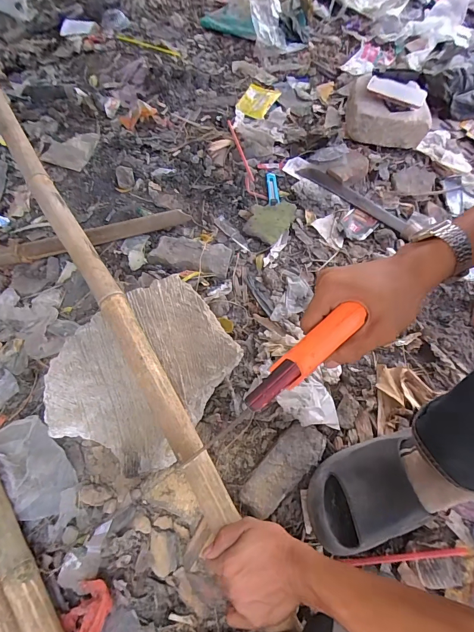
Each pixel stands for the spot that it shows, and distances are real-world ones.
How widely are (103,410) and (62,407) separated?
5.8cm

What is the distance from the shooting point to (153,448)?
0.503 m

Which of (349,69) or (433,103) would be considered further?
(349,69)

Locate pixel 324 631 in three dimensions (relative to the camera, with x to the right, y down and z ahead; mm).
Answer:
(89, 321, 346)

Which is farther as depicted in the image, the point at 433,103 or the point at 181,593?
the point at 433,103

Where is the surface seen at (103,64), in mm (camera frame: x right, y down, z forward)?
(-383, -720, 976)

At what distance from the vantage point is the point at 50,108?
2.961 feet

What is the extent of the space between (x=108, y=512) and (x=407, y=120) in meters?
1.007

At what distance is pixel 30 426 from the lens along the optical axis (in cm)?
54.9

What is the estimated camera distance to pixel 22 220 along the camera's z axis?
30.35 inches

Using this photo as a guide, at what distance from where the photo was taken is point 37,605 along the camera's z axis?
1.457 ft

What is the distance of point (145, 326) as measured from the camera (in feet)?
1.899

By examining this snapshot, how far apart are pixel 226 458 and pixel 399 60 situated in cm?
121.3

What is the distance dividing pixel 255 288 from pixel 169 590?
496 mm

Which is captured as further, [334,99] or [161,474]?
[334,99]

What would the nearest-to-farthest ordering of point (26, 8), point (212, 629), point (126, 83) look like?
point (212, 629)
point (126, 83)
point (26, 8)

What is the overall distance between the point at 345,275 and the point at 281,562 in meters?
0.329

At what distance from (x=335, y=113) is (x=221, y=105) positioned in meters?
0.312

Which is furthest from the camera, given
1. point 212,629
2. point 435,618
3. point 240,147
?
point 240,147

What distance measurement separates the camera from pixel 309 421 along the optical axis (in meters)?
0.511

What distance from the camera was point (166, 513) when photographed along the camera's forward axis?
1.694 ft

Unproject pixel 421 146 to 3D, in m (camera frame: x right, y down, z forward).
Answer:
(0.461, -0.424, 0.851)

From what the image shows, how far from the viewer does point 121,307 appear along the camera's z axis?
0.535 metres
